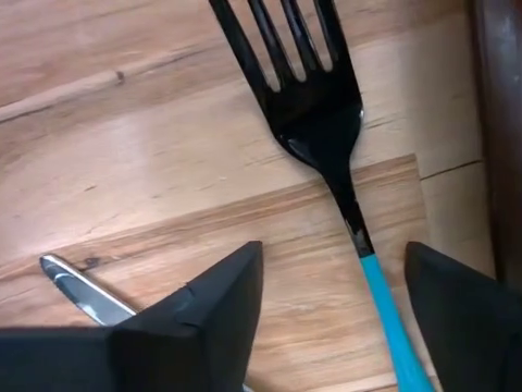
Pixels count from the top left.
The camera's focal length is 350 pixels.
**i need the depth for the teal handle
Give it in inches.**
4.5in

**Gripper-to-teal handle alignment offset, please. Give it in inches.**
right: 0.6in and down: 0.7in

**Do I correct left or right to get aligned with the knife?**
left

